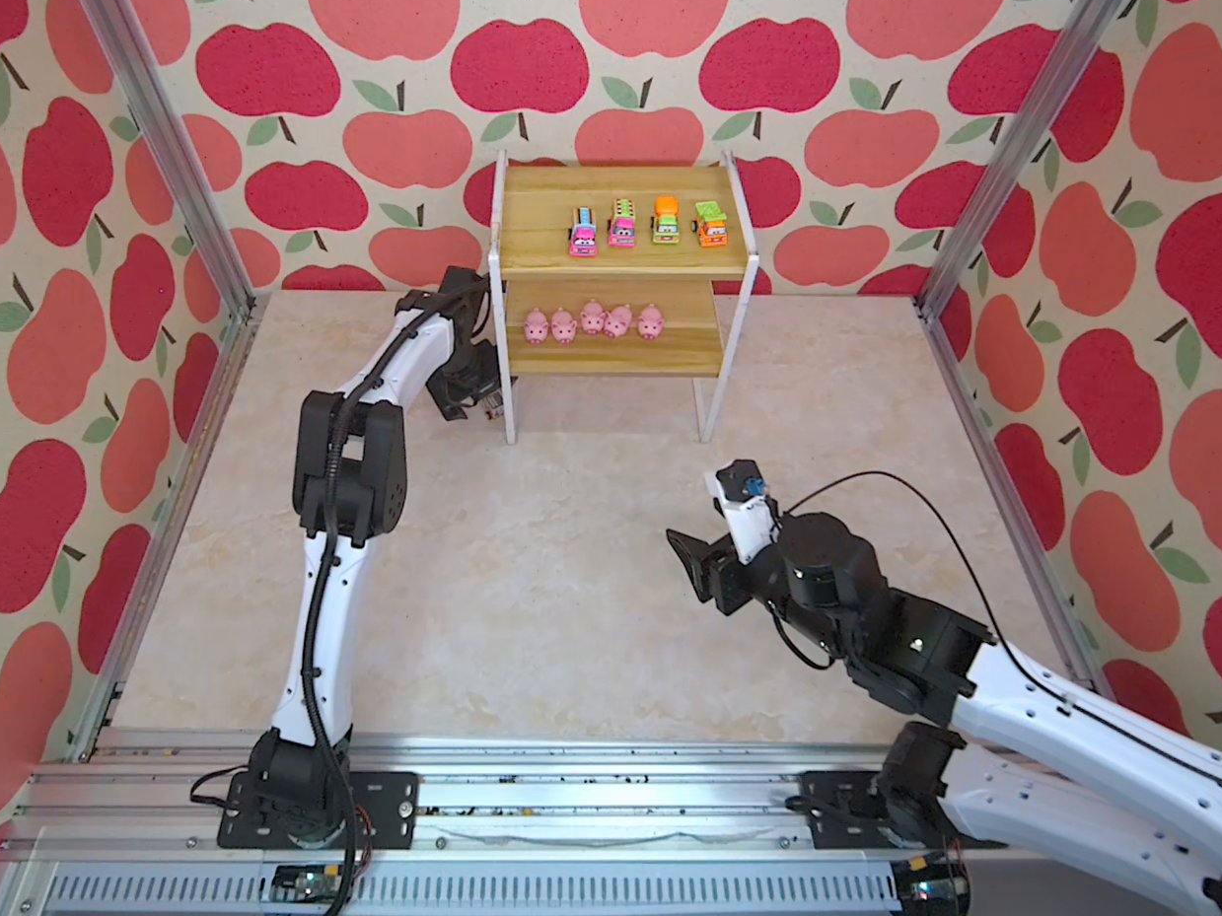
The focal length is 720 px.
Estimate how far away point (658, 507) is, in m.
0.987
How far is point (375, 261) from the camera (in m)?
1.217
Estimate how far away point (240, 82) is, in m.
0.972
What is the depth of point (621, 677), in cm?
84.5
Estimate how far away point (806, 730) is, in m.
0.807
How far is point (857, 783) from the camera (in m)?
0.765
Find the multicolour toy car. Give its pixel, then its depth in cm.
(710, 224), 81.2 cm
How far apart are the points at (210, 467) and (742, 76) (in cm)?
93.1
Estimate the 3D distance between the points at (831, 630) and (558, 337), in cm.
49.0
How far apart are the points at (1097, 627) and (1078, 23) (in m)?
0.751
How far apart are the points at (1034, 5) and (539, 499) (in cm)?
88.8
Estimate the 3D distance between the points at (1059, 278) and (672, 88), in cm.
58.4
